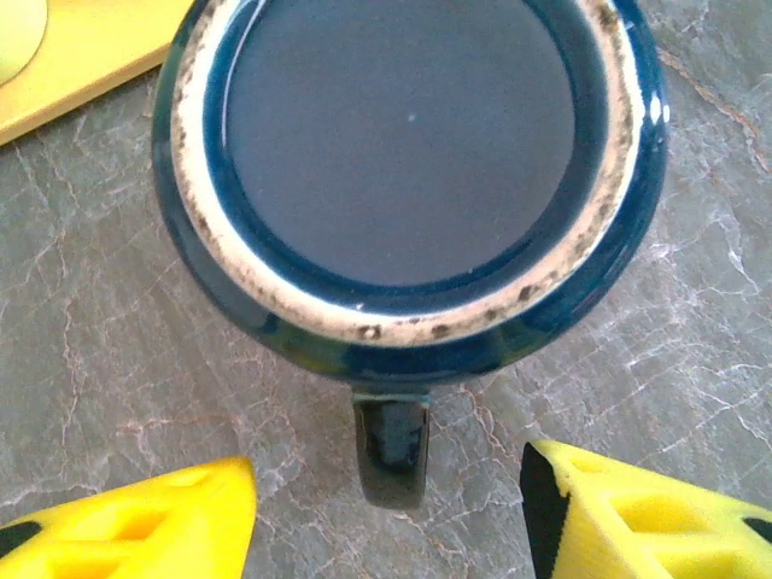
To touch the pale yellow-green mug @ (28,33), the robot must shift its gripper 0.128m left, 0.081m up and 0.119m forward.
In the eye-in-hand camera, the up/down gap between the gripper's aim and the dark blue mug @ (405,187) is 0.055m up.
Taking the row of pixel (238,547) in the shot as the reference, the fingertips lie above it.
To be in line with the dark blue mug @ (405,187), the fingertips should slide 0.003m right.
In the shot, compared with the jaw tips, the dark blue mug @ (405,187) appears higher.
